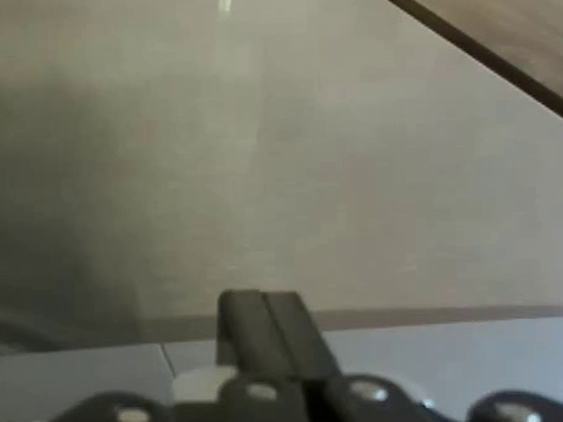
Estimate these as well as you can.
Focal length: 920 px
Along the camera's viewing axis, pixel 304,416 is 12 centimetres out.
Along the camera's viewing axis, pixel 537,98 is 41 centimetres out.
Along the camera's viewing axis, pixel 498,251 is 29 centimetres out.
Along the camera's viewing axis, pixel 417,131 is 36 centimetres out.
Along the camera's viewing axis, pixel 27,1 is 44 centimetres out.
